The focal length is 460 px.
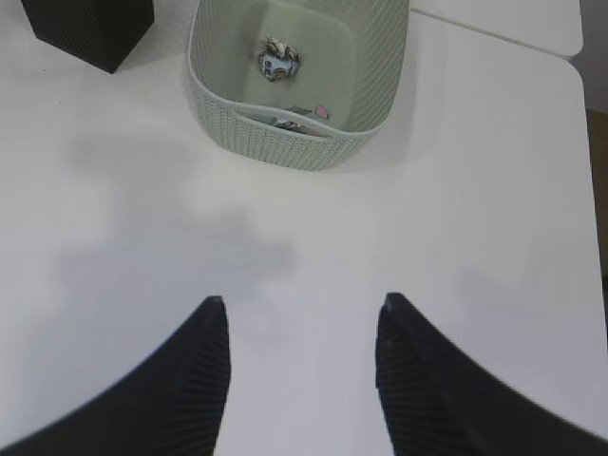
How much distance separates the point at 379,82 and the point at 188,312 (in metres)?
0.239

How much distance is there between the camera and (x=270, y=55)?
42.3 cm

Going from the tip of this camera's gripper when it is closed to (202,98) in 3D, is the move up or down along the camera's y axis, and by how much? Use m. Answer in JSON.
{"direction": "up", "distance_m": 0.101}

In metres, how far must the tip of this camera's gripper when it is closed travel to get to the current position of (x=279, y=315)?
0.238

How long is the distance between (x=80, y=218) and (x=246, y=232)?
123 mm

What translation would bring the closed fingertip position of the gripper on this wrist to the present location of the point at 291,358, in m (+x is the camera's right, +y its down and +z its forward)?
(-0.009, 0.083, 0.221)

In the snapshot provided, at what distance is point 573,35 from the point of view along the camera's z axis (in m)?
0.535

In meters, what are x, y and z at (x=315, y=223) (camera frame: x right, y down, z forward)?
(0.009, 0.011, 0.386)

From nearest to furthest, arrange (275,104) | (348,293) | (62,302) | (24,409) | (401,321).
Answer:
(401,321)
(24,409)
(62,302)
(348,293)
(275,104)

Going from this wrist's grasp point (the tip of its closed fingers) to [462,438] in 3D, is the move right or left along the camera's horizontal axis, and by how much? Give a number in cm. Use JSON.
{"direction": "right", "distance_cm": 2.3}

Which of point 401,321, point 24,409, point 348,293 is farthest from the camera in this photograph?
point 348,293

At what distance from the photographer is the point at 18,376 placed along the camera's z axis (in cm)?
30.4

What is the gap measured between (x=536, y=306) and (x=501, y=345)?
5.1 cm

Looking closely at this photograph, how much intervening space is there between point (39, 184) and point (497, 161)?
0.396 meters

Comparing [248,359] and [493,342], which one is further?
[493,342]

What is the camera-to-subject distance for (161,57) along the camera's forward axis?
0.414m

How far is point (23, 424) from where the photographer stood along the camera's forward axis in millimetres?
295

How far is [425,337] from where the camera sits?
9.4 centimetres

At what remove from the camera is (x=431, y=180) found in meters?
0.426

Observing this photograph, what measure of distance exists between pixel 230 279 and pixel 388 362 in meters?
0.257

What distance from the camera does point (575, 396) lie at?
377mm

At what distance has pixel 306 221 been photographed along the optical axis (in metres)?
0.385

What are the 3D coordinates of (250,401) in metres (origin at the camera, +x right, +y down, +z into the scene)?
(-0.039, 0.133, 0.327)

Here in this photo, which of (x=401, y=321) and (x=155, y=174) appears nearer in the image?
(x=401, y=321)

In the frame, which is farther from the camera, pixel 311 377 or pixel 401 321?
pixel 311 377

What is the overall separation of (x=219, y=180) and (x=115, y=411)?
0.319m

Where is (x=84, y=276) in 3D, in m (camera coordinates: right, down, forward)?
(-0.157, 0.048, 0.334)
